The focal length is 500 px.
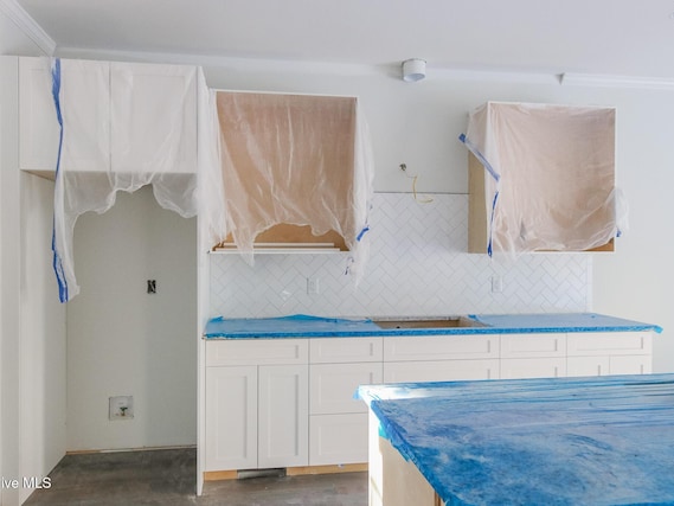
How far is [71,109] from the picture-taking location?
2.44m

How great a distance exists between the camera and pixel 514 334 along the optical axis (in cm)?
298

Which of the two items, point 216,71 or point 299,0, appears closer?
point 299,0

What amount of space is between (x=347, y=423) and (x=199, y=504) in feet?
2.86

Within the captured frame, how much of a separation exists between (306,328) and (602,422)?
1693 millimetres

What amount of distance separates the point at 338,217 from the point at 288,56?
1.07 meters

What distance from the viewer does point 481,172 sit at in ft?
10.7

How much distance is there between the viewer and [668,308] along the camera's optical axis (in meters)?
3.76

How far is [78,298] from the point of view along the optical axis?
3046mm

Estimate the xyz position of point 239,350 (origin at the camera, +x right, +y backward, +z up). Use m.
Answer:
(-0.53, -2.72, -0.53)

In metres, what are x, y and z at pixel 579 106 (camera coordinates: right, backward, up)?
(1.54, -3.25, 0.93)

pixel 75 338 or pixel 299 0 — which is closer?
pixel 299 0

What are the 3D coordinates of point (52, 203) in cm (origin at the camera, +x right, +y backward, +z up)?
(-162, -282, 28)

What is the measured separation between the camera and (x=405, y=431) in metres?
1.39

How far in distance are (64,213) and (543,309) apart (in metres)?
3.04

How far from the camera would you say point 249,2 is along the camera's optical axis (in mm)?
2443

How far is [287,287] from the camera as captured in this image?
3244 millimetres

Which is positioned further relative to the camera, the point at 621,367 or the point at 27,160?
the point at 621,367

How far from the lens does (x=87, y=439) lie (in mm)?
3061

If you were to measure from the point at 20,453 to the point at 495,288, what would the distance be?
2.93 metres

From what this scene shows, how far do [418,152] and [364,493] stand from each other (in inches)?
83.6

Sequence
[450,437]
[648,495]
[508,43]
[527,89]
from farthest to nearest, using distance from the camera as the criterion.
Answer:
[527,89]
[508,43]
[450,437]
[648,495]

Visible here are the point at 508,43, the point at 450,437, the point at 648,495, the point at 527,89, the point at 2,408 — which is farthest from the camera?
the point at 527,89
